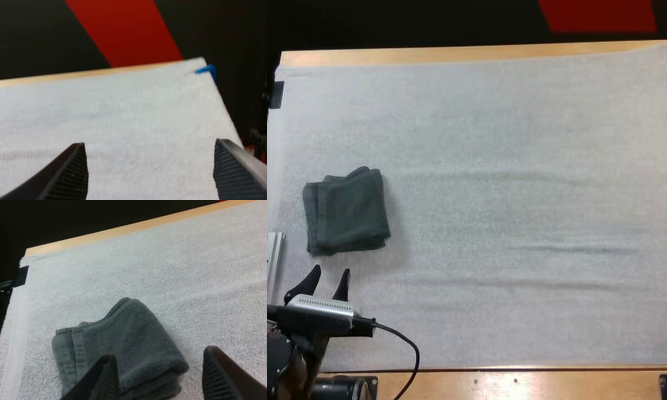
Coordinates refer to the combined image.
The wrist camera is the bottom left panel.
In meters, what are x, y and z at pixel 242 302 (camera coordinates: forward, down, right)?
(0.433, 0.004, 0.168)

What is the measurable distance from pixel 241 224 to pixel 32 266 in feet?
1.504

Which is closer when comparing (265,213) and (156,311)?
(156,311)

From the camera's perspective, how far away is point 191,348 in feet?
1.283

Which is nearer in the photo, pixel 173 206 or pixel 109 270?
pixel 109 270

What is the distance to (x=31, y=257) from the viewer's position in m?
0.665

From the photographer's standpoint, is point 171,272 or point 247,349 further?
point 171,272

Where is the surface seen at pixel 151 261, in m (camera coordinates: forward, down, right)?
(0.561, -0.076, 0.036)

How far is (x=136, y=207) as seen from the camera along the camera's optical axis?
899mm

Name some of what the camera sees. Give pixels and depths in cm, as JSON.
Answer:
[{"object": "towel", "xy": [124, 341], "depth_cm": 37.6}]

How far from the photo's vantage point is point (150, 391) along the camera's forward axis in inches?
13.11

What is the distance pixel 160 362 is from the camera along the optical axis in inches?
12.80

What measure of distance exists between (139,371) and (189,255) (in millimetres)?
296

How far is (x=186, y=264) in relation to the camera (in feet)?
1.742

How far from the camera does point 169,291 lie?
48.6 centimetres

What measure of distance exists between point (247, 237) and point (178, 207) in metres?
0.419

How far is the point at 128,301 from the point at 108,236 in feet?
0.981

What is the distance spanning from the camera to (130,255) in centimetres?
59.1
